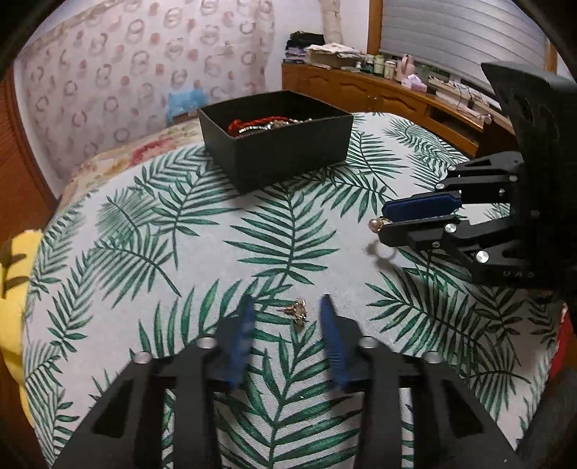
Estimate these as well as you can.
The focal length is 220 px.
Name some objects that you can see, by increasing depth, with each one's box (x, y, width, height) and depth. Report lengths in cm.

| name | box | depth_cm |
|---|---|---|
| small gold jewelry | [278, 298, 29, 28] | 12.8 |
| black box | [199, 91, 154, 102] | 17.0 |
| pink tissue box | [401, 78, 26, 14] | 92.5 |
| wooden cabinet | [282, 64, 236, 93] | 127.2 |
| blue plastic bag | [166, 89, 42, 34] | 144.8 |

